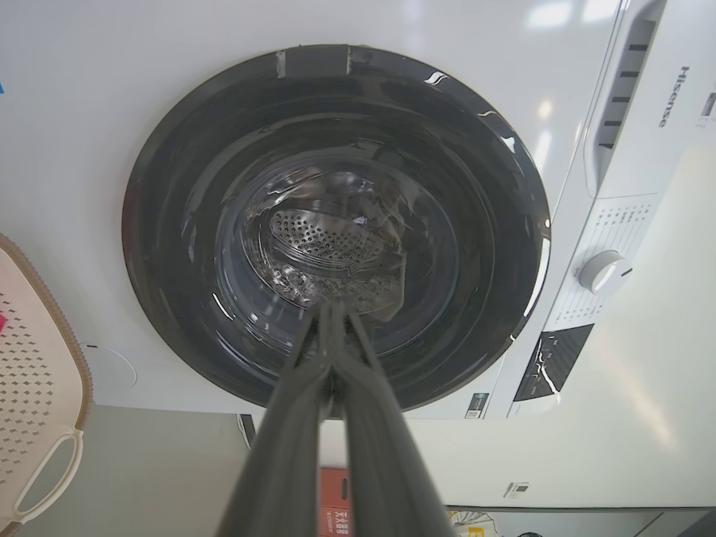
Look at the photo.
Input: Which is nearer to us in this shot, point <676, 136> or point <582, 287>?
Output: That's point <676, 136>.
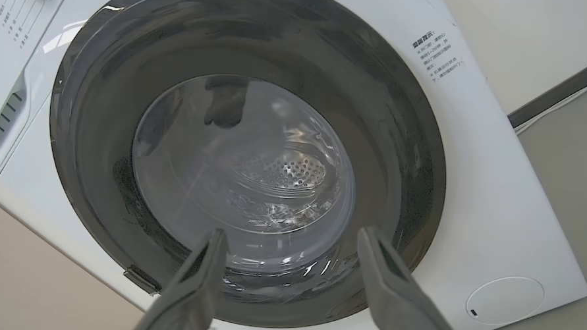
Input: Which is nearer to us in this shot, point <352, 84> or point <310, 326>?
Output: That's point <352, 84>.
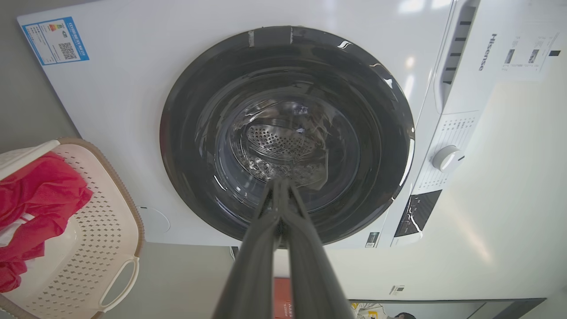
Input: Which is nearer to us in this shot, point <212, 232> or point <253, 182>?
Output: That's point <253, 182>.
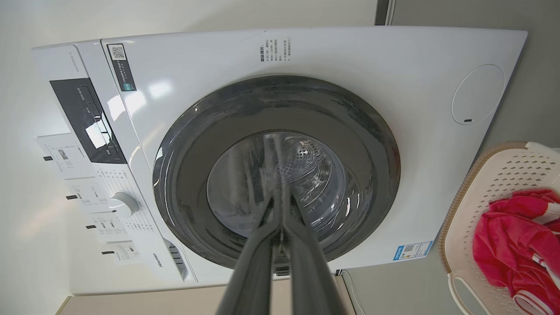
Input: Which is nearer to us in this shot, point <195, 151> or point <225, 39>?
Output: That's point <225, 39>.
